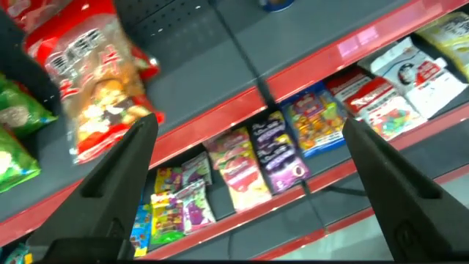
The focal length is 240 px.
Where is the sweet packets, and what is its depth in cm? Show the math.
Location: (264, 158)
Edges: (258, 161), (295, 144)
Apparent size = sqrt((295 - 258)^2 + (161 - 144)^2) = 41 px
True size: about 12.0 cm
Distance = focal length * true size / apparent size = 240 * 12.0 / 41 = 70.2 cm
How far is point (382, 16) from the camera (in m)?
0.326
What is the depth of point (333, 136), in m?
0.672
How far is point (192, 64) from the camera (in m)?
0.447
